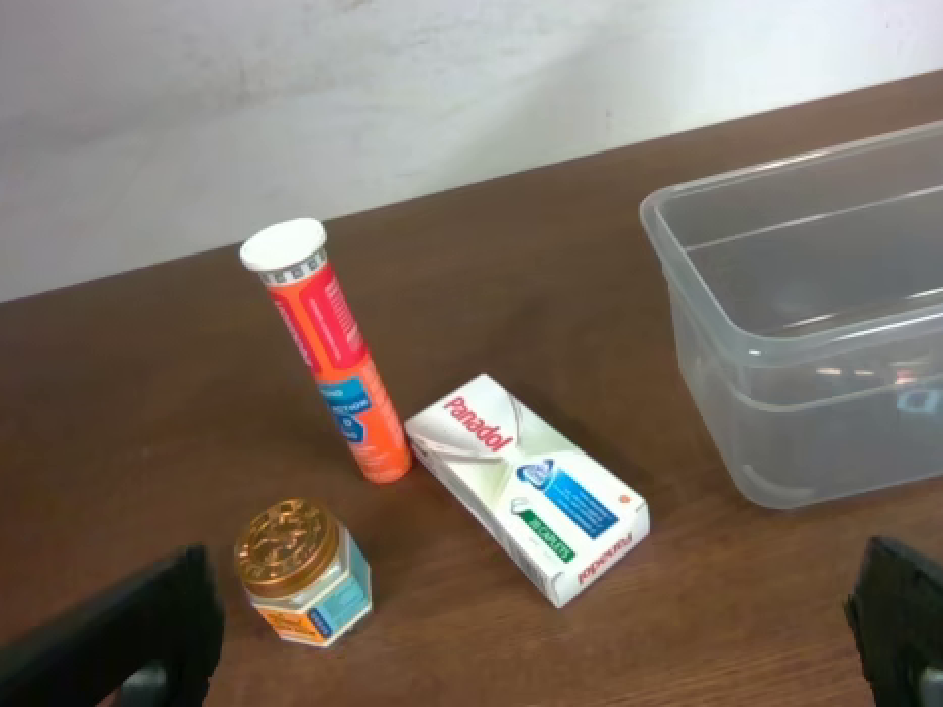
1. aligned with the slim orange tube near (283, 253) within 5cm? Write 1 for yes and 0 for no.
0
2. How far does the arm still need to advance before the fingertips are even with the little gold-lidded jar near (301, 564) in centimeters?
11.1cm from the fingertips.
3. How much lateral travel brings the tool tip in line with the small white box near (562, 514) in centimeters?
Probably 0.8cm right.
4. For alignment with the little gold-lidded jar near (301, 564), is a rightward move of the end effector required? Write 1 for yes and 0 for no.
0
5. Along the approach direction, how far must the gripper still advance to reach the slim orange tube near (283, 253) in centimeters?
Approximately 17.4cm.
